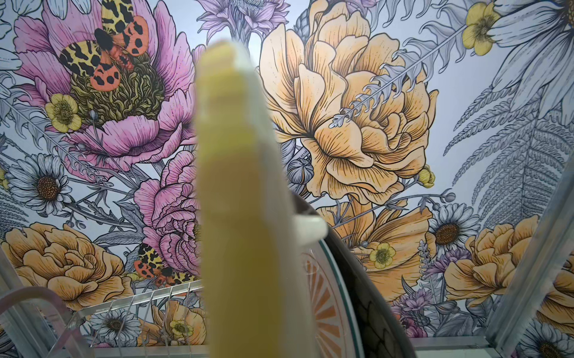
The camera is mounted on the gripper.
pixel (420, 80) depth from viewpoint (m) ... 0.34
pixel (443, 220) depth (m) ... 0.43
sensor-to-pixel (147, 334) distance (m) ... 0.53
